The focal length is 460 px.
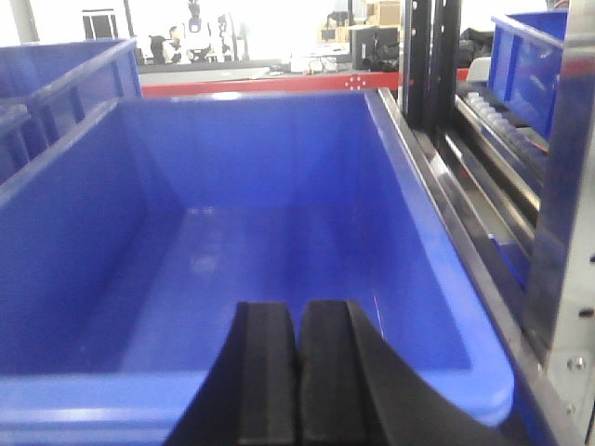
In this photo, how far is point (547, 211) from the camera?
1.172 feet

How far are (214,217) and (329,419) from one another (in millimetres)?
587

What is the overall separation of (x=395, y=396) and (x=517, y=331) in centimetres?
38.5

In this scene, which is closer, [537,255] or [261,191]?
[537,255]

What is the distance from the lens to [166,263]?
564 mm

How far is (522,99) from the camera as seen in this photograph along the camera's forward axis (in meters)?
0.86

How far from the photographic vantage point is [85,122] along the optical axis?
1.761 feet

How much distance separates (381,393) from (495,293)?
42.0 centimetres

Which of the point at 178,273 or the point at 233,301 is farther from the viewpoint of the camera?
the point at 178,273

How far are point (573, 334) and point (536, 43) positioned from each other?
587mm

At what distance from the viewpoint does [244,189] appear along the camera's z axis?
2.165 feet

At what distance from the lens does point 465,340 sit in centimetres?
22.9

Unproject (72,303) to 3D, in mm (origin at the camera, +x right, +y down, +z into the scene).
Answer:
(-221, 95, 458)

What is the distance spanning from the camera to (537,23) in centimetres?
90.2

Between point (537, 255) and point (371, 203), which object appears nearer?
point (537, 255)

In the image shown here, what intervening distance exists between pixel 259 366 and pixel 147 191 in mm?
603

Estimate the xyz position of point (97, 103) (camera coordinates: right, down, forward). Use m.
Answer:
(-0.351, -0.184, 0.818)

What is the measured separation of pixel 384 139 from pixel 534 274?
0.583 feet

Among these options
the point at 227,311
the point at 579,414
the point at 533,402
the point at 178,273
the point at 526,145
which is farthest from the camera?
the point at 526,145

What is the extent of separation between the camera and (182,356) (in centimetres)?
43.9

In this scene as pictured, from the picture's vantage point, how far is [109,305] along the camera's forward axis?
501 mm

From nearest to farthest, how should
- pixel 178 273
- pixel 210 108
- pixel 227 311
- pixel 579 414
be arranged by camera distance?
pixel 579 414
pixel 227 311
pixel 178 273
pixel 210 108

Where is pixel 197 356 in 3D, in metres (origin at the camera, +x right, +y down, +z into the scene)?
(-0.094, 0.141, 0.438)
